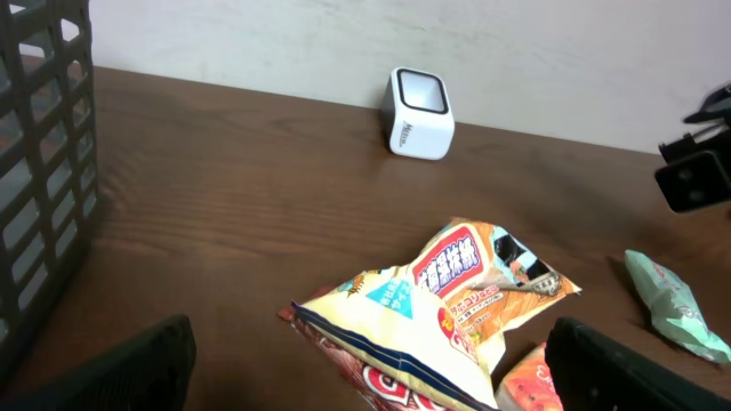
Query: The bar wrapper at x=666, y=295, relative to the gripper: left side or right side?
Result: right
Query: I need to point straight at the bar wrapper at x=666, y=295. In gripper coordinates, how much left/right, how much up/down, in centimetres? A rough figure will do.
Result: 29 centimetres right; 16 centimetres down
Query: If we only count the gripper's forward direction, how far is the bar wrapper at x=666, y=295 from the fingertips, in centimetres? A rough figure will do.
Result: about 21 centimetres
